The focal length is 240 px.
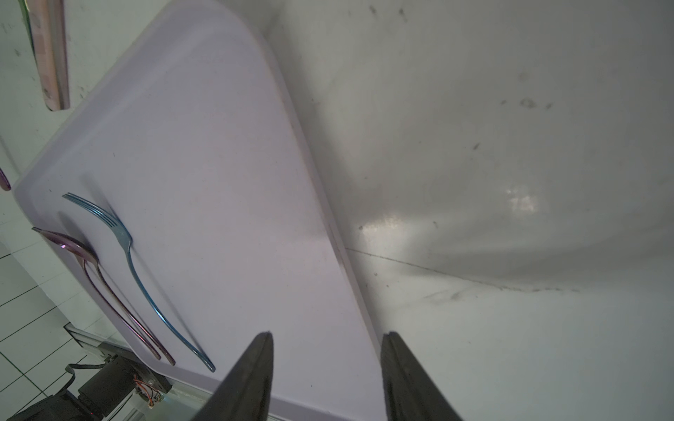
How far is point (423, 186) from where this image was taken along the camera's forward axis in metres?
0.092

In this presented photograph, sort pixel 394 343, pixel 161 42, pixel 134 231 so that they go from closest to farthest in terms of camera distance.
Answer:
pixel 394 343 → pixel 161 42 → pixel 134 231

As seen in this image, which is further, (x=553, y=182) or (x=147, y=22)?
(x=147, y=22)

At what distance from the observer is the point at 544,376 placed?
0.107 meters

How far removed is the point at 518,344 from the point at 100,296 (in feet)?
1.359

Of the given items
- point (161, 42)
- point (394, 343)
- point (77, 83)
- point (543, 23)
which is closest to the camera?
point (543, 23)

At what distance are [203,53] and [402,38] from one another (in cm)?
8.2

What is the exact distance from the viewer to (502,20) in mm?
65

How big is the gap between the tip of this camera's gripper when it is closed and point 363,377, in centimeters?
8.3

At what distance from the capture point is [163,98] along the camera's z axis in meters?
0.120

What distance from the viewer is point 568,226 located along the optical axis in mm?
80

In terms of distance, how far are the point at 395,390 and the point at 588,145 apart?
0.092 m

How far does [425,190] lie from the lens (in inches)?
3.65

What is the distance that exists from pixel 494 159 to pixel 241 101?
0.101m

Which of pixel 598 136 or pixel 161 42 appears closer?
pixel 598 136

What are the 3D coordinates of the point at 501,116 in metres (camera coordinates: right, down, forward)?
(0.054, -0.028, 0.074)

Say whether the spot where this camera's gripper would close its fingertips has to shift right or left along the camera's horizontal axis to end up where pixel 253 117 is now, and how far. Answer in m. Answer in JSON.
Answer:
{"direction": "left", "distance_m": 0.035}

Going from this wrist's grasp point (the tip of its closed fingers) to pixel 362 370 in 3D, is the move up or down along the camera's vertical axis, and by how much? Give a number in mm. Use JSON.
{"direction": "down", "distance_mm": 46}

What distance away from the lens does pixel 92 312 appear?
38.0 centimetres

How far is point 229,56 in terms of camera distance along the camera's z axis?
0.097 meters

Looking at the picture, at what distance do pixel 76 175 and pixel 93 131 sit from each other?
6.5cm

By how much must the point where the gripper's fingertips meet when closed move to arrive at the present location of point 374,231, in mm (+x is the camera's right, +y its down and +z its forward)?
(19, -42, 14)

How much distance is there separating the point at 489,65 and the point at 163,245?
222mm

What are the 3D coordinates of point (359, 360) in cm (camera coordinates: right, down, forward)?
(1.8, 8.9, 15.0)

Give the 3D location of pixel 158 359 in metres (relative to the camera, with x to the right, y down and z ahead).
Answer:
(-0.237, 0.192, 0.325)

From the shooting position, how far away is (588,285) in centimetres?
8.5

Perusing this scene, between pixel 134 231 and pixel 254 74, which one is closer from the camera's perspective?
pixel 254 74
